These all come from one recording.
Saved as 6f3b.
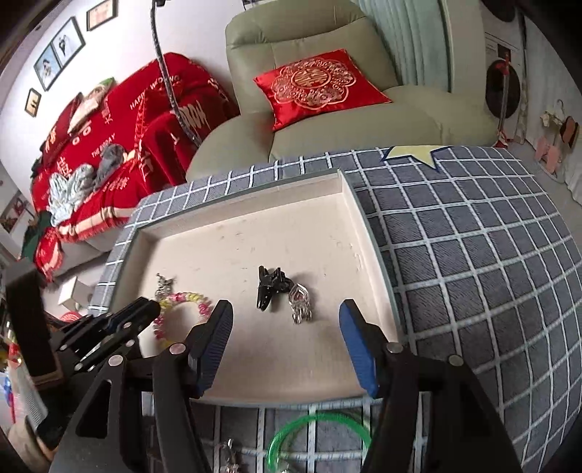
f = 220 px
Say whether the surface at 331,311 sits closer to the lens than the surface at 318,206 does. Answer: Yes.
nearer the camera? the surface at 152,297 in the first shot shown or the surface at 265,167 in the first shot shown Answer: The surface at 152,297 in the first shot shown.
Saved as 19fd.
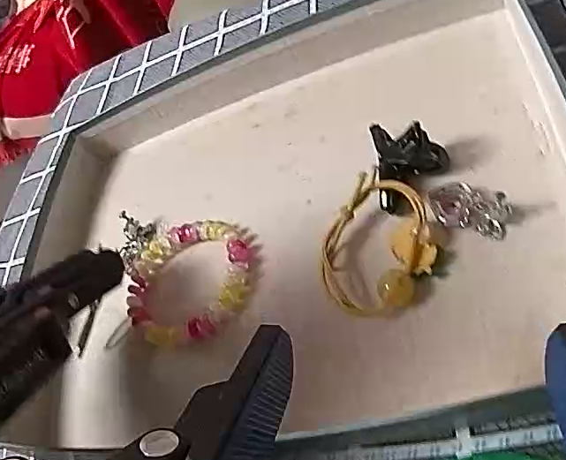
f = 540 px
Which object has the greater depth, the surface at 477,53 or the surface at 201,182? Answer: The surface at 201,182.
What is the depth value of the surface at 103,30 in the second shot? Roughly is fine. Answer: 85 cm.
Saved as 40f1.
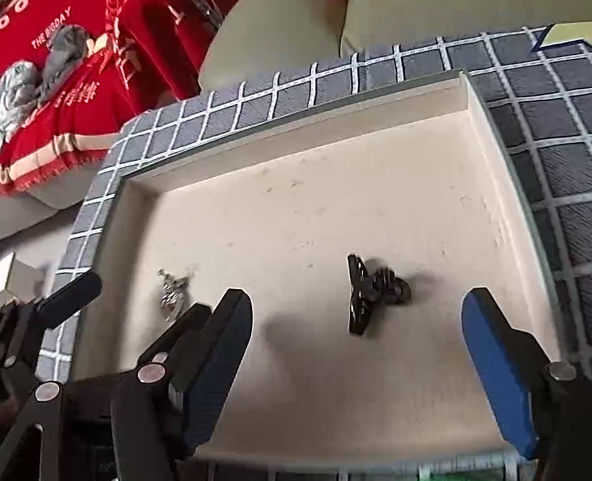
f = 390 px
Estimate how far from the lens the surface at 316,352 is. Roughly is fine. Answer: 20 cm.
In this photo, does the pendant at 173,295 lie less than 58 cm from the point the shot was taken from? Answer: Yes.
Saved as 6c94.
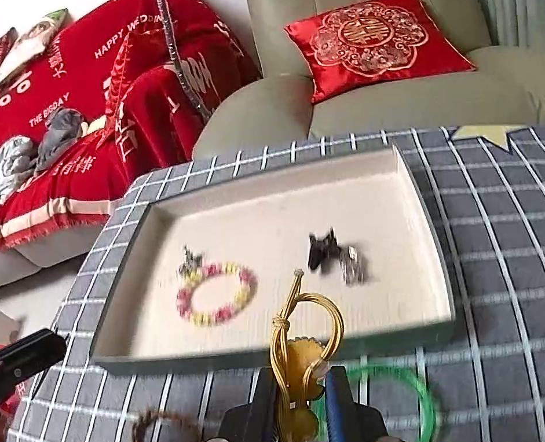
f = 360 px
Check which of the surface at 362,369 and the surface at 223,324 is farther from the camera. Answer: The surface at 223,324.
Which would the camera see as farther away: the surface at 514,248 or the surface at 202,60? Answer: The surface at 202,60.
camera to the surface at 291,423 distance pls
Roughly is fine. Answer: 10 cm.
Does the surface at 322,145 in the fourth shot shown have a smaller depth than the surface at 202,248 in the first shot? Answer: No.
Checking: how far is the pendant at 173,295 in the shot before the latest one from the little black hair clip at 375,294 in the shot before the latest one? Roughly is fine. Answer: 15 cm.
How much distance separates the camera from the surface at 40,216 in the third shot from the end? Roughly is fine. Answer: 31 cm.
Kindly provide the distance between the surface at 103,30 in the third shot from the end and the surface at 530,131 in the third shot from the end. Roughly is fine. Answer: 82 cm.
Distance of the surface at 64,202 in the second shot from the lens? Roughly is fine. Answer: 33 cm.
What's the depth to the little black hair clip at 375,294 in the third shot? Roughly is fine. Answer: 19 cm.
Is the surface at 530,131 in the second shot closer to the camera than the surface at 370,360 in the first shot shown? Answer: No.
